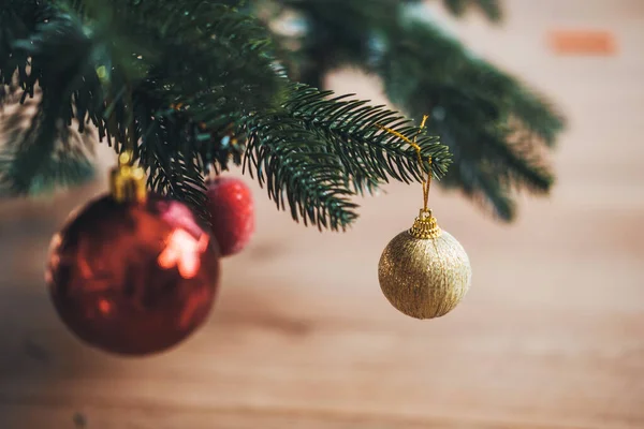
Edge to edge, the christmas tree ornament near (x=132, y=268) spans 6.0 cm.
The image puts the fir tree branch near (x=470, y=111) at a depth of 56.5 cm.
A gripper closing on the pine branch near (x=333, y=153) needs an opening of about 5.6 cm.
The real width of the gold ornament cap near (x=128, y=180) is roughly 1.2 cm.
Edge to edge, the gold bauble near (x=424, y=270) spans 3.8 cm.
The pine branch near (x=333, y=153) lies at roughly 40.0 cm from the camera.
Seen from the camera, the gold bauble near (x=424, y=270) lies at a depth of 40.1 cm.
